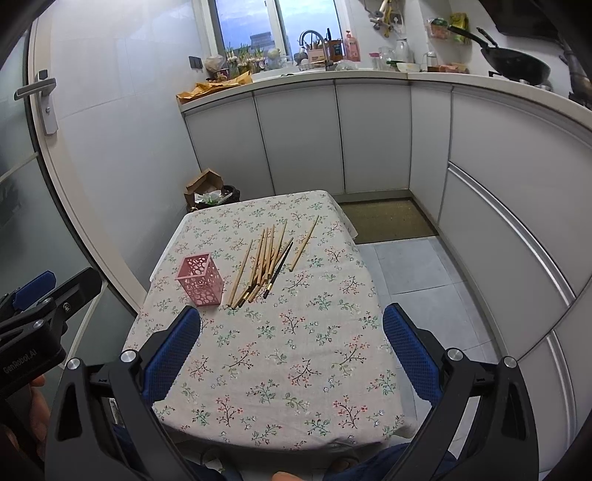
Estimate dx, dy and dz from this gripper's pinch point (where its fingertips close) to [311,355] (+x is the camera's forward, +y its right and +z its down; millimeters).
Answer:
(245, 34, 160)

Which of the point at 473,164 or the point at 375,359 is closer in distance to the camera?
the point at 375,359

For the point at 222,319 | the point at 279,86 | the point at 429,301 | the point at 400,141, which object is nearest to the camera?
the point at 222,319

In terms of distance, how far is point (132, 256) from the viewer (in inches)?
26.28

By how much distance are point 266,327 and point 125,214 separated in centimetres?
63.5

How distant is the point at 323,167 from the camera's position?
1183 millimetres

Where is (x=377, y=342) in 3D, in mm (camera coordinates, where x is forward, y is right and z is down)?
(363, 155, 174)

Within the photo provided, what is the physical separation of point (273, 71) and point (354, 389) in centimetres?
177.5

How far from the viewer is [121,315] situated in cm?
46.2

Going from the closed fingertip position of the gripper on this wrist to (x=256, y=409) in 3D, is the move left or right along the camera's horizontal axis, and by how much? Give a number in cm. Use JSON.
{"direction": "left", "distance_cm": 6.0}

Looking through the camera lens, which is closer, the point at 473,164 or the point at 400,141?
the point at 473,164

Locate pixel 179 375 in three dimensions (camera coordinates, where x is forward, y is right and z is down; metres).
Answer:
(0.361, -0.224, 0.260)

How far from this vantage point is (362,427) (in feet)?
0.824

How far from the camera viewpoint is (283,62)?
1271mm

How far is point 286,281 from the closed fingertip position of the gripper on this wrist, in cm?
40.4

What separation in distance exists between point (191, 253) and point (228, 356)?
1.265 ft

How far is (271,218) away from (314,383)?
0.542 metres

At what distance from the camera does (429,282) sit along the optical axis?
801mm

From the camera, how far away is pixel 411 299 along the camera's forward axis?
76.5 cm

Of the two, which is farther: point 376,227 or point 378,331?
point 376,227

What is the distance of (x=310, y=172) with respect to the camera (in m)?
1.205

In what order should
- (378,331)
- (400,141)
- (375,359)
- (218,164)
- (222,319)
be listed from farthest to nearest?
(218,164) > (400,141) > (222,319) > (378,331) > (375,359)

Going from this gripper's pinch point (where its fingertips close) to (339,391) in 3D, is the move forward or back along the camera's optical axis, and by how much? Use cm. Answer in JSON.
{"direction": "forward", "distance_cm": 18.0}

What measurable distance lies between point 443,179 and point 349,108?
0.566m

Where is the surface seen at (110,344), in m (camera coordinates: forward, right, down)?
(0.396, -0.457, 0.249)

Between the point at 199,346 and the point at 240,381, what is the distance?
0.128 m

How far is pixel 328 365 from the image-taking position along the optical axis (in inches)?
13.87
